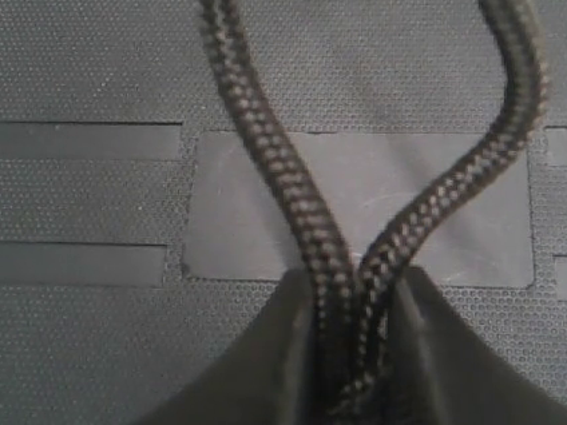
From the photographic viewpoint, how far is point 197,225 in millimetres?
197

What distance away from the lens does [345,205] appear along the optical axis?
7.54 inches

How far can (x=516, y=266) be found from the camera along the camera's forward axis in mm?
180

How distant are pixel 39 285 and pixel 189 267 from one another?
44 millimetres

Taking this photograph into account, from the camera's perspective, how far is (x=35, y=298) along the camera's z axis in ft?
0.653

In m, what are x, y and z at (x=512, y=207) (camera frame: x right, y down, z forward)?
(0.065, -0.001, 0.183)

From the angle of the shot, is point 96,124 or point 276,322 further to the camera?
point 96,124

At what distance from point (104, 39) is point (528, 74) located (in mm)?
153

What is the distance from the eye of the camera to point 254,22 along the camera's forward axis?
0.694ft

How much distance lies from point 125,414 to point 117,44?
0.114 m

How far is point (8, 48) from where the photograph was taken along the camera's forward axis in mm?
223

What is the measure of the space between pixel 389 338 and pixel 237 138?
10.8cm

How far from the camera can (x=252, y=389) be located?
78 mm

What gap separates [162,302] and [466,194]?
0.353 feet

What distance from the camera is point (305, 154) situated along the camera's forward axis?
0.197 metres

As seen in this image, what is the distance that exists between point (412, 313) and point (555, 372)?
0.095m

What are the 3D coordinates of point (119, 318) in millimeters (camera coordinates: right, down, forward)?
(-46, 30, 194)

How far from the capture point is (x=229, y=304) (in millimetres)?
190

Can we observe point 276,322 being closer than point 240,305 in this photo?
Yes

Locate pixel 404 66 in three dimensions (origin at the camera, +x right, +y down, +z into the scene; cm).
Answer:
(3.7, -4.5, 19.9)

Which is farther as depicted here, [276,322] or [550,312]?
[550,312]
